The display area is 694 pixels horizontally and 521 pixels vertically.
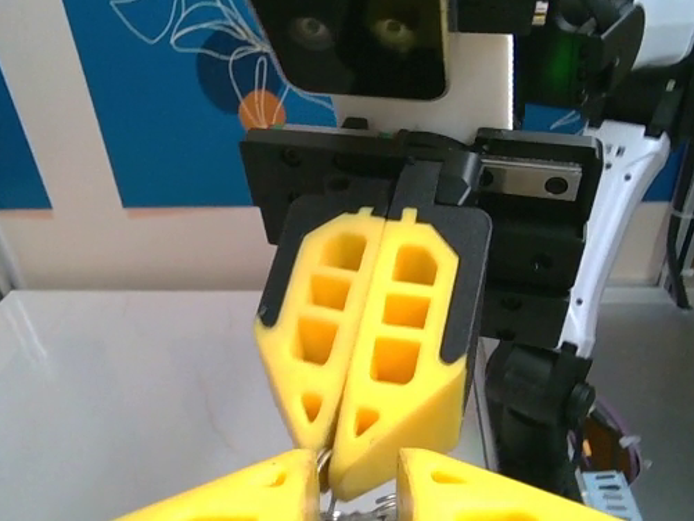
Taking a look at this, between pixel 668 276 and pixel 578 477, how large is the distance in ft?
1.239

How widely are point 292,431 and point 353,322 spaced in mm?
28

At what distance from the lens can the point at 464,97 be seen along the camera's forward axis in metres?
0.147

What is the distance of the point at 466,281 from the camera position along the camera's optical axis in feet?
0.407

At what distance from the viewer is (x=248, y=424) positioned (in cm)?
59.9

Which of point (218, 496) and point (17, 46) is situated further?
point (17, 46)

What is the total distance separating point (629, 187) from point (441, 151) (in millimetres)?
359

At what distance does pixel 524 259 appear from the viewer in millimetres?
161

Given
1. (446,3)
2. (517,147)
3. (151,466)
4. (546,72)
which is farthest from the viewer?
(151,466)

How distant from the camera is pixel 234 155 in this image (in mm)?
747

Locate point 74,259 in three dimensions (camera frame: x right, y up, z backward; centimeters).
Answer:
(-43.3, 0.1, -86.3)

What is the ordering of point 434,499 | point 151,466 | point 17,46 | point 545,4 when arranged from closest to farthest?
1. point 434,499
2. point 545,4
3. point 151,466
4. point 17,46

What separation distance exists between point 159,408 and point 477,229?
58.4cm

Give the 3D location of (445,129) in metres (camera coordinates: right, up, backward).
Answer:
(0.029, 0.038, -0.159)

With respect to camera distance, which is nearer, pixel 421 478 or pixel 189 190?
pixel 421 478

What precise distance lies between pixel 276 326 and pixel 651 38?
361 millimetres

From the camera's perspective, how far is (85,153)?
2.514ft

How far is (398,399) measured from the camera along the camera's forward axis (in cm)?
11.5

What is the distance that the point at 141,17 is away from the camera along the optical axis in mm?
665

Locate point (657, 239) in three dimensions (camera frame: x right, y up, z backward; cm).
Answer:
(43.2, 3.0, -75.2)

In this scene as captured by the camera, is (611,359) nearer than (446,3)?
No

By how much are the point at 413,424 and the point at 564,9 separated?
20.1cm

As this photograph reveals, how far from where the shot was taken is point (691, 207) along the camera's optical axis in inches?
27.52
